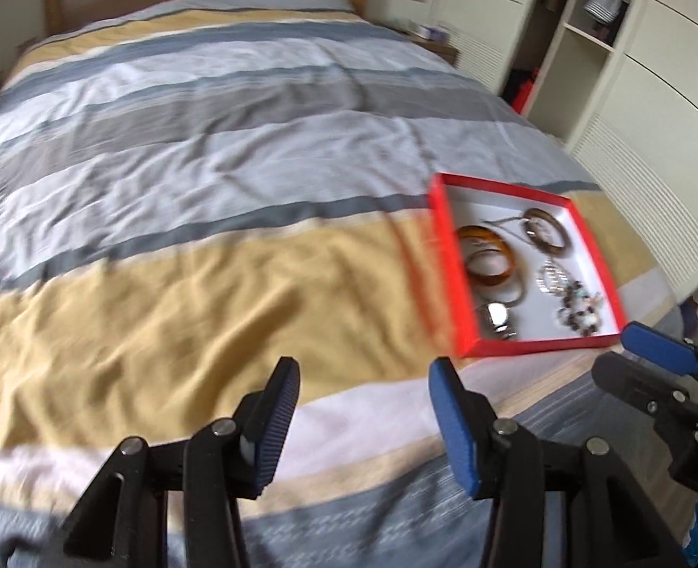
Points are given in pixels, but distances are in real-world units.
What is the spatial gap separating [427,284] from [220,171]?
0.264 metres

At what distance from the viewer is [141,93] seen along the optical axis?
469 mm

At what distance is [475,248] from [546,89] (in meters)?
1.443

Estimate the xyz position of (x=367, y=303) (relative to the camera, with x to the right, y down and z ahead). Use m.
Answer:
(0.016, 0.016, 0.273)

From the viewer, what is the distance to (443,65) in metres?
0.727

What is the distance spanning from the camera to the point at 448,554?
0.147m

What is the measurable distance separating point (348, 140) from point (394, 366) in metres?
0.300

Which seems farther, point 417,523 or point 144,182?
point 144,182

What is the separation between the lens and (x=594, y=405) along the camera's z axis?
0.230m

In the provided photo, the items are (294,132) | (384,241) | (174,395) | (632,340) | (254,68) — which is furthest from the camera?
(254,68)

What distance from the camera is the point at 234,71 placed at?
54.1cm

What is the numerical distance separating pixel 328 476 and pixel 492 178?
1.327 ft

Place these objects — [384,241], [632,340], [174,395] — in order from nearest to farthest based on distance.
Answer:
[632,340]
[174,395]
[384,241]

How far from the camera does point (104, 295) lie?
0.235 meters

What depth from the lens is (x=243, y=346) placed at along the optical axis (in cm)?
23.3

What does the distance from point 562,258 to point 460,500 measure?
0.312 meters

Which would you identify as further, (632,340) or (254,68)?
(254,68)

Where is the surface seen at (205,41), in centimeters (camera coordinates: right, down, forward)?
(-44.5, -72.7, 71.5)

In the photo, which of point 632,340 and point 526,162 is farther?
point 526,162

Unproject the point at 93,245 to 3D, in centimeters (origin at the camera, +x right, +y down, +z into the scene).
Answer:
(-26.7, -3.9, 26.2)

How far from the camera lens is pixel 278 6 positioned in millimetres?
1042

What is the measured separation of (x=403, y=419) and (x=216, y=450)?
0.567ft

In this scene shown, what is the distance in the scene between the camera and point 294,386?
4.41 inches
